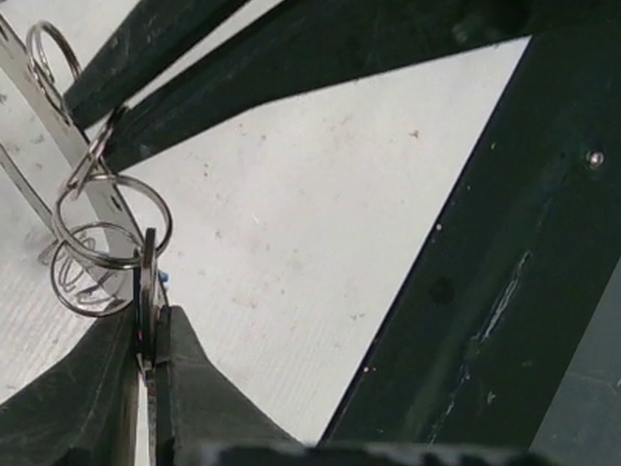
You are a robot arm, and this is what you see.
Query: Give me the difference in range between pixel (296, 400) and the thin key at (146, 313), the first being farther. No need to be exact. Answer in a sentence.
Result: The gap is 22 centimeters.
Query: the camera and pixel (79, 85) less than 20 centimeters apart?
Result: yes
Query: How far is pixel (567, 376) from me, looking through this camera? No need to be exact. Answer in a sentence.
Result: I'd estimate 45 centimeters.
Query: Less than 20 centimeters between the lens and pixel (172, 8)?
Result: yes
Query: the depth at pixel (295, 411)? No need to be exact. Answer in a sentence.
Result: It's about 35 centimeters away.
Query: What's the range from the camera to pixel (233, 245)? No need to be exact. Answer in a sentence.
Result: I'd say 32 centimeters.
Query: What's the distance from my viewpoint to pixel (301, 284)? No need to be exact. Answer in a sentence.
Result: Its depth is about 34 centimeters.
